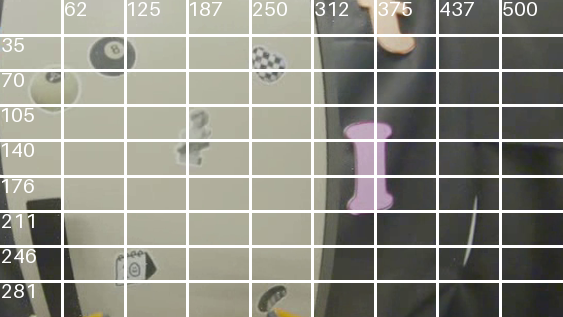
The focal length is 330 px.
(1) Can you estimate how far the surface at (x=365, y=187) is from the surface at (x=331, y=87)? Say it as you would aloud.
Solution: sixty-seven centimetres
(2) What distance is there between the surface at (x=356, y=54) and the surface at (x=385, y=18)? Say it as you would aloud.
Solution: twenty centimetres
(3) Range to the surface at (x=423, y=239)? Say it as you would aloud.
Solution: one hundred one centimetres
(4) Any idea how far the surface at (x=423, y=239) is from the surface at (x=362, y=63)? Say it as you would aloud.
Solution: sixty-six centimetres
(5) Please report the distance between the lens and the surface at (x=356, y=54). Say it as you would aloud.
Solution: ninety-seven centimetres
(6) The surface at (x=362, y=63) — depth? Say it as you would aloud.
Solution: ninety-eight centimetres
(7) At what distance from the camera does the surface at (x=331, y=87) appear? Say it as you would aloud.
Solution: thirty-nine centimetres
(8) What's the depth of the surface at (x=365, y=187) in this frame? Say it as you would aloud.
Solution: one hundred centimetres
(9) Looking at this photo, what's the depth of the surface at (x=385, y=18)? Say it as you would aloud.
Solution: ninety-seven centimetres
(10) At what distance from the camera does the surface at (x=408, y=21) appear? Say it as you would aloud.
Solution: ninety-seven centimetres
